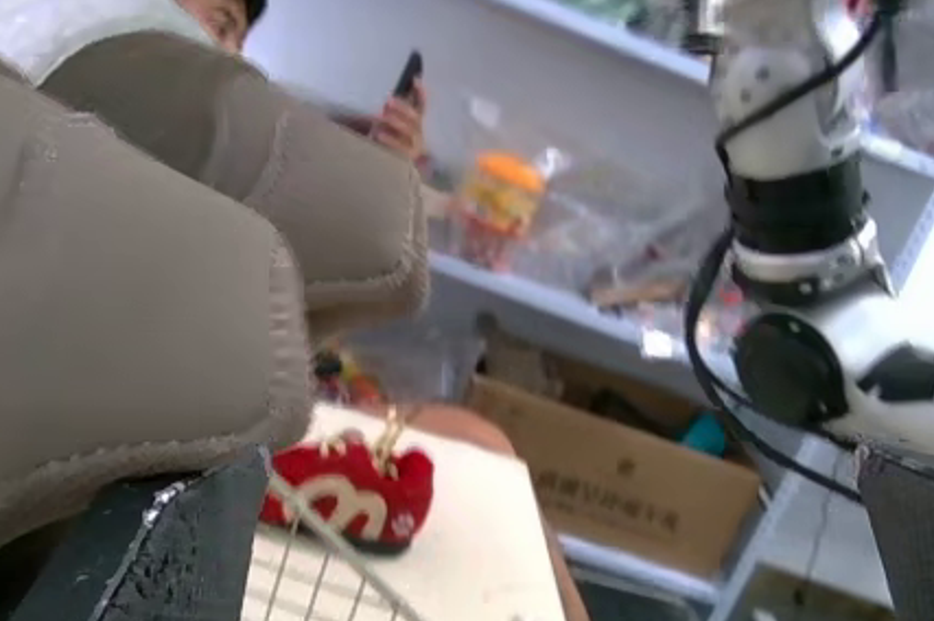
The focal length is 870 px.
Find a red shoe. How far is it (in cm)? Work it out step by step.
Pixel: (375, 493)
Edge pixels: (329, 440), (418, 530)
Apparent size = sqrt((418 - 329)^2 + (530 - 440)^2) = 127 px
Real size ≈ 8.6 cm
Distance = focal length * real size / apparent size = 870 * 8.6 / 127 = 58.9 cm
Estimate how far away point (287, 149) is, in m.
0.144
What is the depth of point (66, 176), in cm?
8.6
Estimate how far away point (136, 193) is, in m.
0.091
